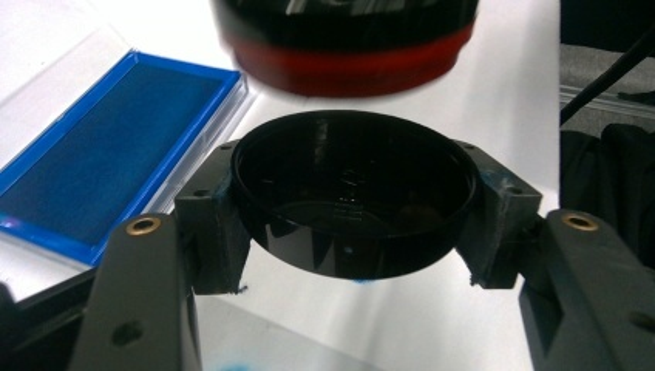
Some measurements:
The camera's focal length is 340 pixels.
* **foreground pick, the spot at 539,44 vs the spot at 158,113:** the spot at 158,113
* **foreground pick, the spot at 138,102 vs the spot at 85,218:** the spot at 85,218
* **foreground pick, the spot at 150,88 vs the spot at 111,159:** the spot at 111,159
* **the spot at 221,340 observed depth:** 139 mm
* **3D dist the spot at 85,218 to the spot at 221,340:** 87 mm
